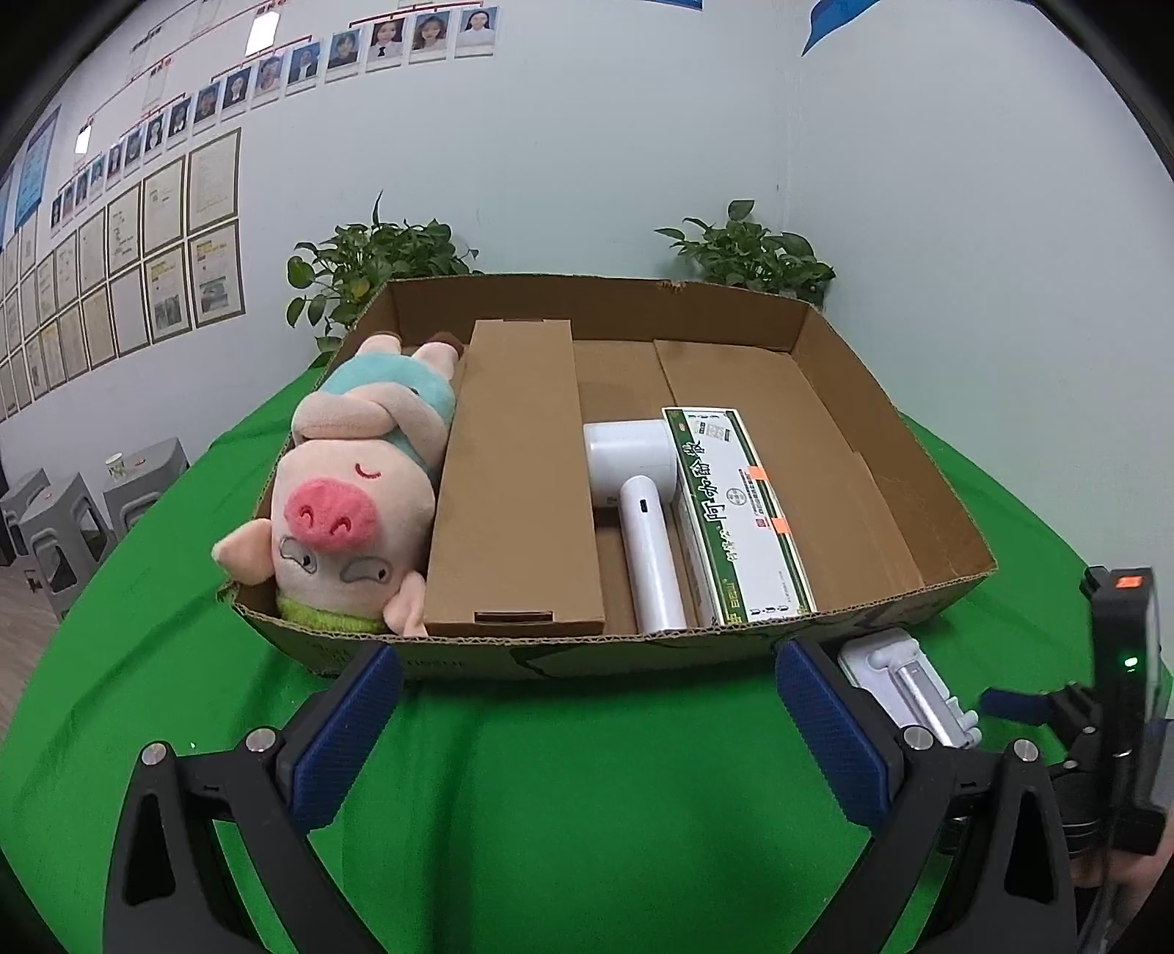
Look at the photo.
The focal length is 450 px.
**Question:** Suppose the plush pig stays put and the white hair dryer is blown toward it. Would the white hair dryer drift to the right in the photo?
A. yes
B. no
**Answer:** B. no

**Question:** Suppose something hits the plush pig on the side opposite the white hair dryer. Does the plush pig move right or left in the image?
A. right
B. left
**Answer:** A. right

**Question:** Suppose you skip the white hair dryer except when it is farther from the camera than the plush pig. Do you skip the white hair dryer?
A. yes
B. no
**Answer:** B. no

